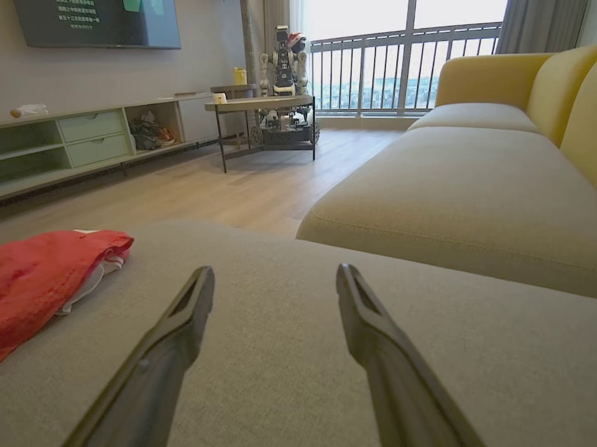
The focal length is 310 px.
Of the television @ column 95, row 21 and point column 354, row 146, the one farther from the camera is point column 354, row 146.
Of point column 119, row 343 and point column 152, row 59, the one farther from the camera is point column 152, row 59.
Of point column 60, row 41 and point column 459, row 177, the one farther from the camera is point column 60, row 41.
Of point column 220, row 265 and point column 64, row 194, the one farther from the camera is point column 64, row 194.
